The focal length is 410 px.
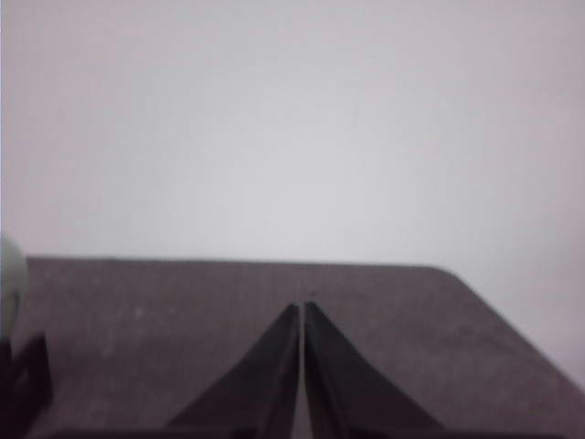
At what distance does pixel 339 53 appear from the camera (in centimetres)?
68.9

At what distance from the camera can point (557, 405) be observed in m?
0.469

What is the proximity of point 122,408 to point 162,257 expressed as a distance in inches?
14.61

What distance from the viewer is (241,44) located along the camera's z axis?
0.669m

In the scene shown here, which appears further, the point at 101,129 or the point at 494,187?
the point at 494,187

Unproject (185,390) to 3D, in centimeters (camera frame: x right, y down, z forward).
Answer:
(-12.4, 18.5, 44.7)

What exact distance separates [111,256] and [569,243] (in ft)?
2.910

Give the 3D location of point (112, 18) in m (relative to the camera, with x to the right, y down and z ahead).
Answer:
(-0.289, -0.307, 0.640)

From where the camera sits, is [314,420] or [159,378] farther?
[159,378]

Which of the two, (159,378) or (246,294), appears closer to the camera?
(159,378)

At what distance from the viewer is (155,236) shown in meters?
0.747

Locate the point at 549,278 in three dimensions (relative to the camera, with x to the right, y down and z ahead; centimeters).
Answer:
(51.4, 12.4, 85.8)

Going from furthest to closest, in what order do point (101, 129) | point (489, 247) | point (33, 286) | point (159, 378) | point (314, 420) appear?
point (489, 247)
point (101, 129)
point (33, 286)
point (159, 378)
point (314, 420)

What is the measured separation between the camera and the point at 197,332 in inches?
21.69

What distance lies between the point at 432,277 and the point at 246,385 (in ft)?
2.468

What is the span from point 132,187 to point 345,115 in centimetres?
38.9

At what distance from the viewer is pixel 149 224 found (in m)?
0.739

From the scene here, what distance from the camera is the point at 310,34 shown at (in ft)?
2.218

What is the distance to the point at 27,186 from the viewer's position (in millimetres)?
694

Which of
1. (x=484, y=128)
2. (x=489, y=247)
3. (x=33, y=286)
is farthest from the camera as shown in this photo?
(x=489, y=247)

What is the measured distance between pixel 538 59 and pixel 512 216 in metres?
0.285

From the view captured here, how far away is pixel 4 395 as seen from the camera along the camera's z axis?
0.326 metres

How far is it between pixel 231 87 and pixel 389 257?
0.430 m
